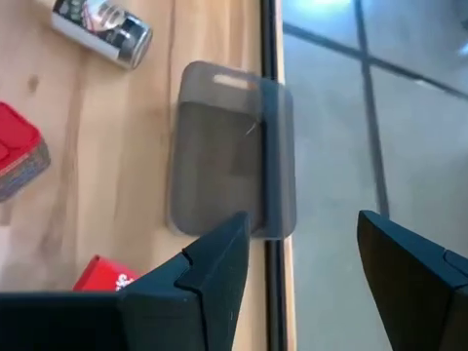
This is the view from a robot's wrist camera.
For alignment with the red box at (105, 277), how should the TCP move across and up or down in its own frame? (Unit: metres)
Left 0.136 metres, then down 0.093 metres.
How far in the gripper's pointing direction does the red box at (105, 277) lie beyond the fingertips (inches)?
3.5 inches.
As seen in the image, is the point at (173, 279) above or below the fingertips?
Below.
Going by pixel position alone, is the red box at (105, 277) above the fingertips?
No.
